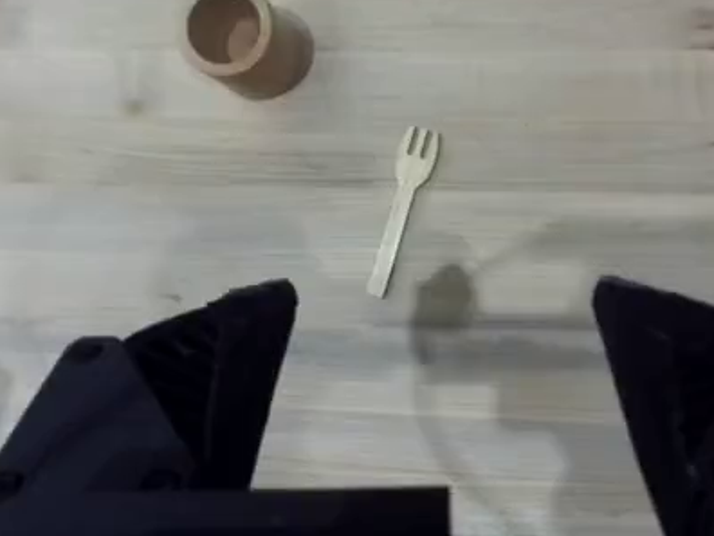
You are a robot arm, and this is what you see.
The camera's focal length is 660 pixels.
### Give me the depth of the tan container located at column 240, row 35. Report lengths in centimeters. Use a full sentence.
The z-distance from the camera to the tan container located at column 240, row 35 is 43 centimeters.

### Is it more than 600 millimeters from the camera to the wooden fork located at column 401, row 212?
no

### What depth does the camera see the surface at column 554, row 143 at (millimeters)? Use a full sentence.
The camera is separated from the surface at column 554, row 143 by 404 millimeters.

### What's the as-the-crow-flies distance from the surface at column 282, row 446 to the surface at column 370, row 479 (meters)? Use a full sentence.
Going straight from the surface at column 282, row 446 to the surface at column 370, row 479 covers 0.06 meters.

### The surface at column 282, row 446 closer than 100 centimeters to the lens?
yes

